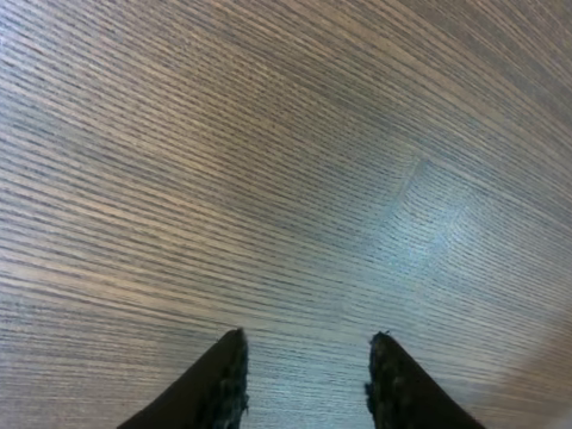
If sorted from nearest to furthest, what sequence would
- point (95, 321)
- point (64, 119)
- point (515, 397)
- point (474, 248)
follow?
point (64, 119) < point (95, 321) < point (474, 248) < point (515, 397)

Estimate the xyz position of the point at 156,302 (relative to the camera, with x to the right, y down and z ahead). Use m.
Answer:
(-0.047, 0.032, 0.146)

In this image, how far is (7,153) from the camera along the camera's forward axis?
11.6cm

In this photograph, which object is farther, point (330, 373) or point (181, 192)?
point (330, 373)

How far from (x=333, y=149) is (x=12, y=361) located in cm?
13.4

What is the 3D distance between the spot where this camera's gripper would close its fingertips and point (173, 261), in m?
0.069

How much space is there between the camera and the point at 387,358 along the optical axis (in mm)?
79

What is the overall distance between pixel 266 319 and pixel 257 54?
4.08 inches

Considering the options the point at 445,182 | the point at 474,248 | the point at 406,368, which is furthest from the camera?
the point at 474,248

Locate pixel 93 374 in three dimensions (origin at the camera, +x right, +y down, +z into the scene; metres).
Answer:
(-0.071, 0.059, 0.147)

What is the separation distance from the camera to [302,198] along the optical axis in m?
0.151

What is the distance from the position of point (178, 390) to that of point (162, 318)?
0.088 metres

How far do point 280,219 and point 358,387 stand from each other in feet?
0.348

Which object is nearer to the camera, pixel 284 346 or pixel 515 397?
pixel 284 346

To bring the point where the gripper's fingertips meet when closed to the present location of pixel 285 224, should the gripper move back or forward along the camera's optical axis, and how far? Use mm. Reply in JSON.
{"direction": "forward", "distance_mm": 57}

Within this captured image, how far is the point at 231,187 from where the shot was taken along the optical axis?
0.462 ft

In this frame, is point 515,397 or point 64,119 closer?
point 64,119

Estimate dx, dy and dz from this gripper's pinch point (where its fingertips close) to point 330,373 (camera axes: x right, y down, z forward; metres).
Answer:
(0.016, 0.043, 0.092)

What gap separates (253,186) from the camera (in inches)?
5.63

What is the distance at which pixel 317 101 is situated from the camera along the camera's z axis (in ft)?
0.461

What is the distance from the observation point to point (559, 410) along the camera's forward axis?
281mm

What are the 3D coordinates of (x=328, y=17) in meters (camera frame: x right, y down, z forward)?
(0.015, -0.068, 0.132)

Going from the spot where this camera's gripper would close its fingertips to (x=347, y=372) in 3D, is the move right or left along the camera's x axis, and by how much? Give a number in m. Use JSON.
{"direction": "right", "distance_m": 0.025}

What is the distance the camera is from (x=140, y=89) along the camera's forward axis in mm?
121

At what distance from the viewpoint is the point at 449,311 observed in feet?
0.660

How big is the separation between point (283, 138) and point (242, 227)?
0.036 meters

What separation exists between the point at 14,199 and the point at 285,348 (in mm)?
115
